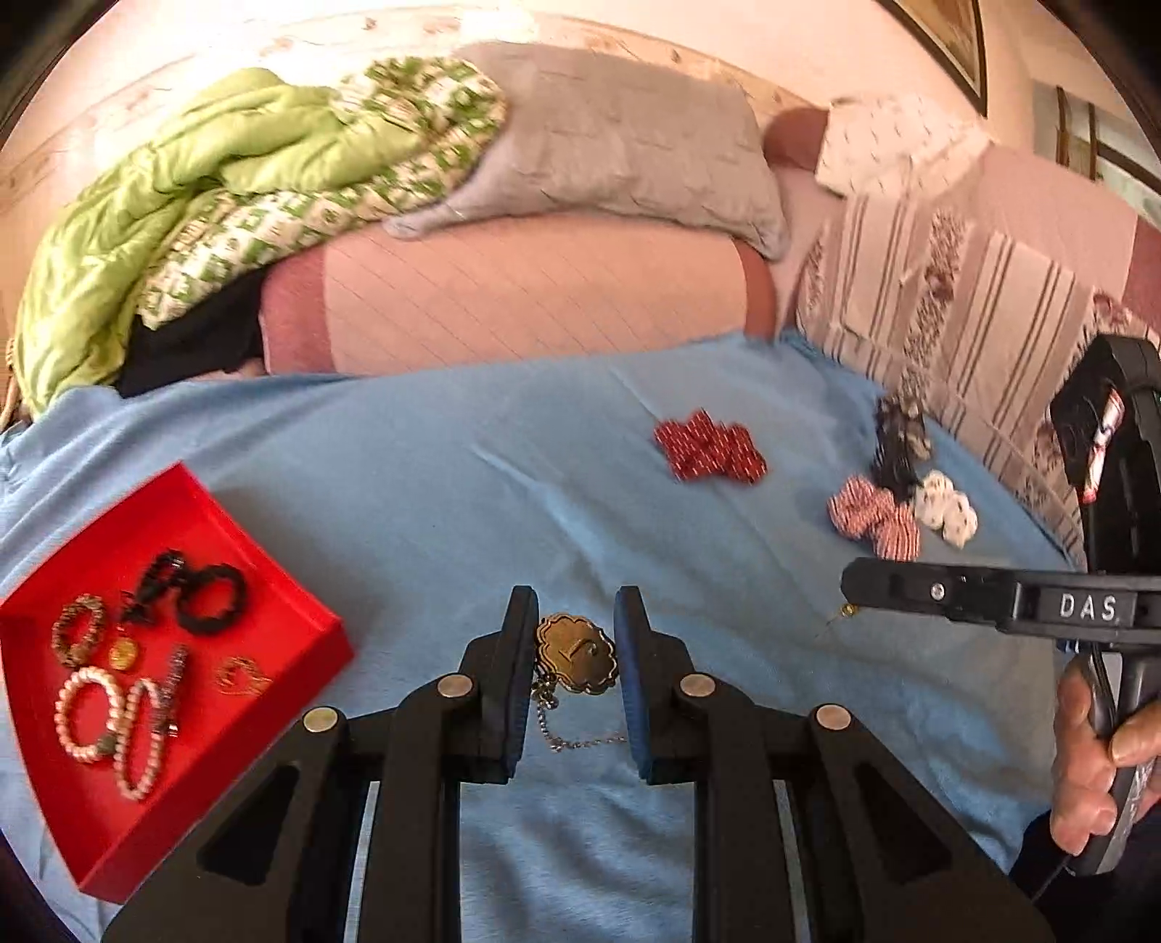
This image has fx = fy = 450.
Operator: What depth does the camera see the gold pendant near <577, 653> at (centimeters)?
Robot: about 11.2cm
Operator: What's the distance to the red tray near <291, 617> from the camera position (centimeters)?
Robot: about 21.4cm
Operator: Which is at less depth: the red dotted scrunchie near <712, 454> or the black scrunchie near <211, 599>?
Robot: the black scrunchie
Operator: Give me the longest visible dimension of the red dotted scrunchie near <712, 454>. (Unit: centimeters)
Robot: about 8.9cm
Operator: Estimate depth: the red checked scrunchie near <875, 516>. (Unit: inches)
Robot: about 12.0in
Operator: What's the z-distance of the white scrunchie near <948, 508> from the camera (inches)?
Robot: about 12.6in
